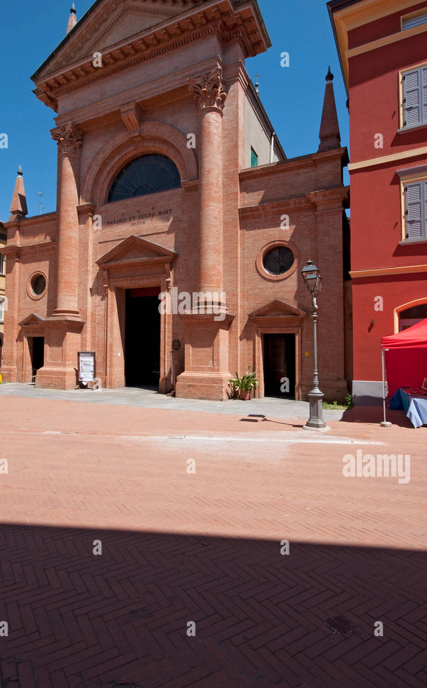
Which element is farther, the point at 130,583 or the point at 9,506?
the point at 9,506

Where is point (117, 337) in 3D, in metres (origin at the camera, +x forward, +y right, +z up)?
(22.13, -5.42, 0.38)

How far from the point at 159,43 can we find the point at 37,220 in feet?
40.6

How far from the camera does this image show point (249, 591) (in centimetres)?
348

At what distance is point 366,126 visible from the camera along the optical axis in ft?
50.7

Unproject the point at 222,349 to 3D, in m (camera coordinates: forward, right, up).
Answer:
(18.06, 0.39, -0.23)

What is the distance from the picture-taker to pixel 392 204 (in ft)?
48.7

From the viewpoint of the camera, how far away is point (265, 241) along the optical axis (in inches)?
731

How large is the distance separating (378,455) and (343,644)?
573 centimetres

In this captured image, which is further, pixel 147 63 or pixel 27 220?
pixel 27 220

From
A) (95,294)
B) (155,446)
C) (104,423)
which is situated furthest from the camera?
(95,294)

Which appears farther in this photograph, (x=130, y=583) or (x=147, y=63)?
(x=147, y=63)

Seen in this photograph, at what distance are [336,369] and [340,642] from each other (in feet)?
47.1

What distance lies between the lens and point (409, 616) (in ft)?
10.6

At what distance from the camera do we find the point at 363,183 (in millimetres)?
15329

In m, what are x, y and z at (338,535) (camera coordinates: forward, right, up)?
(4.54, 1.37, -2.11)

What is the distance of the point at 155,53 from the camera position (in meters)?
20.4

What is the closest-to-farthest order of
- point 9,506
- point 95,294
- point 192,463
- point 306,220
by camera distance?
point 9,506
point 192,463
point 306,220
point 95,294

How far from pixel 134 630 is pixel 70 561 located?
1.21m

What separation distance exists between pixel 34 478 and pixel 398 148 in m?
15.9

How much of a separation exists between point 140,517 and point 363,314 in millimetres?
12516

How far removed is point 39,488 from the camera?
587cm

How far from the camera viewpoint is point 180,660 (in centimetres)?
267
